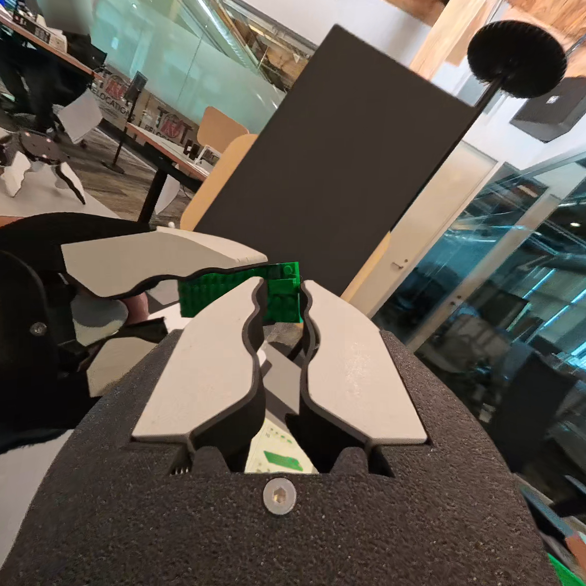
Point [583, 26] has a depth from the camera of 2.71 metres.
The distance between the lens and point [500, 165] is 3.20 metres.
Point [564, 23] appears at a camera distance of 2.78 metres.
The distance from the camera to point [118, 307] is 0.16 metres.
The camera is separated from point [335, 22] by 3.37 metres.
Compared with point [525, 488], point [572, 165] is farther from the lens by 2.11 metres.
